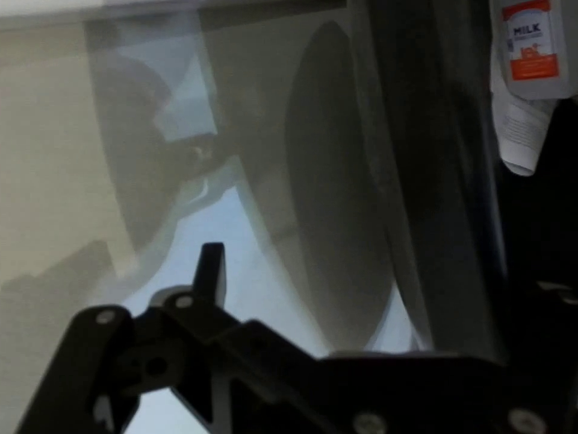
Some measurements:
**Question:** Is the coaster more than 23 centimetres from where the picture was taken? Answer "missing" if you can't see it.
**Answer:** missing

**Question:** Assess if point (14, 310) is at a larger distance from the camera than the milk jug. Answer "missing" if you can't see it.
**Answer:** Nope

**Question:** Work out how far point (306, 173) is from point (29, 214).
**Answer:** 20.6 centimetres

